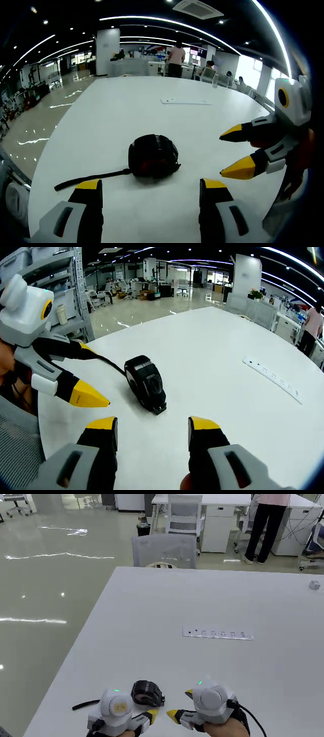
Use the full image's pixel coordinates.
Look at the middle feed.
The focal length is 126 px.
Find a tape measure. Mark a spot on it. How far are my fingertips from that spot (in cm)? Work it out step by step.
Where the fingertips would meet: pixel (158, 416), depth ~ 12.5 cm
Tape measure: pixel (147, 382), depth ~ 20.2 cm
Forward = object depth - fingertip depth = 20.2 - 12.5 = 7.7 cm
Right of the fingertips ~ -1.6 cm
Down from the fingertips ~ -2.3 cm
Total distance = sqrt(forward**2 + right**2 + down**2) = sqrt(7.7**2 + (-1.6)**2 + (-2.3)**2) = 8.2 cm
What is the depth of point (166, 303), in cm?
391.8
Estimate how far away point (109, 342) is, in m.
0.446
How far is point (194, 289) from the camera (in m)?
5.115
